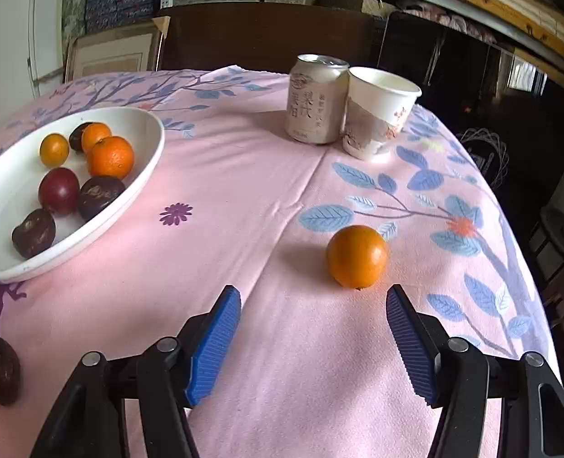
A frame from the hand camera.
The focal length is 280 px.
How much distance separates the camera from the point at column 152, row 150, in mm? ~215 millimeters
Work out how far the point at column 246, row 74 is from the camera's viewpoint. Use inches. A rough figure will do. ~17 inches
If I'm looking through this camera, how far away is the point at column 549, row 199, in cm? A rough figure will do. ~84 centimeters
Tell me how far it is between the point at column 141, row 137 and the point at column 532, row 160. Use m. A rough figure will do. ~1.29 meters
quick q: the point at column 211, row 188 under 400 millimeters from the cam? yes
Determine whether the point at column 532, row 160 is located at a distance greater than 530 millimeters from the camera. yes
